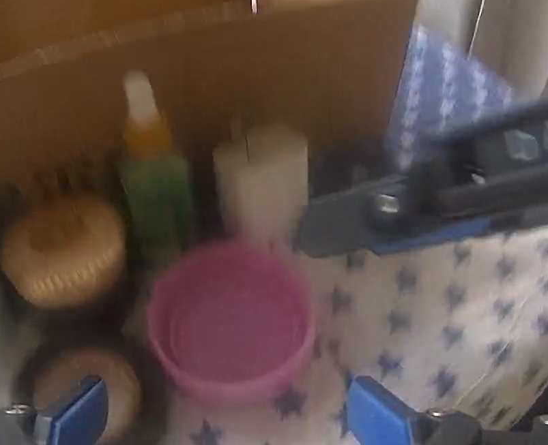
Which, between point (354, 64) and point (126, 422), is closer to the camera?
point (126, 422)

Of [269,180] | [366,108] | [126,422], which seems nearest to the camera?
[126,422]

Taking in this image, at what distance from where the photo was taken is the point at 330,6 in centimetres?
24.4

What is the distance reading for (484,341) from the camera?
24.3cm

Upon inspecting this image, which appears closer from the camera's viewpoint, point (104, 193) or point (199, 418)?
point (199, 418)

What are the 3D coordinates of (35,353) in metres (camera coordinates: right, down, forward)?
(-0.106, 0.057, 0.203)

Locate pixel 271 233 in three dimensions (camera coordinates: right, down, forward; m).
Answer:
(-0.001, 0.006, 0.270)

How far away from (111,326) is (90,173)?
0.08 meters

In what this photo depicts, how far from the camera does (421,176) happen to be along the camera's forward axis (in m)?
0.14

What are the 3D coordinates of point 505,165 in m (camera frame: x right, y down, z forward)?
(0.059, -0.015, 0.119)

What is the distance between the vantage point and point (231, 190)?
250mm

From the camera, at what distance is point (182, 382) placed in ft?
0.65

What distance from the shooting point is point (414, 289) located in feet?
0.85

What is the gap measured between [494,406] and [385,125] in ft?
0.65

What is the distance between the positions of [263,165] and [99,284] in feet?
0.31

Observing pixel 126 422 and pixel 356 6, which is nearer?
pixel 126 422

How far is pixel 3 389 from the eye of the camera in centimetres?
20.2

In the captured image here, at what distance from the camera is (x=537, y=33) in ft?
3.61

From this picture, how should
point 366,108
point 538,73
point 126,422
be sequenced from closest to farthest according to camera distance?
point 126,422, point 366,108, point 538,73

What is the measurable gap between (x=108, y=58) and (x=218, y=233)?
117 mm

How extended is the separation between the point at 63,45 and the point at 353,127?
0.26 m

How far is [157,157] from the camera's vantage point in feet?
0.73

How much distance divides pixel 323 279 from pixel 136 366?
106 mm
